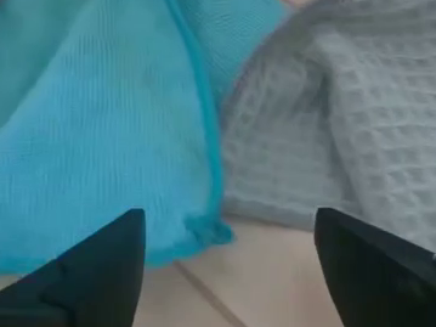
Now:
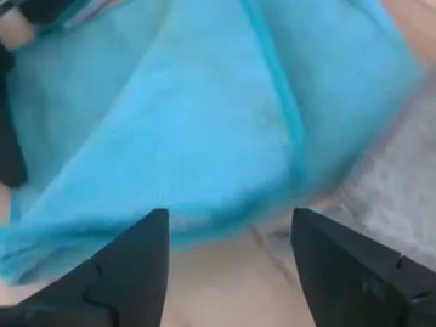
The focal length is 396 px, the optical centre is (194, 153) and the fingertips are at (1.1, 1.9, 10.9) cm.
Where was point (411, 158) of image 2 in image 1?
[257, 130]
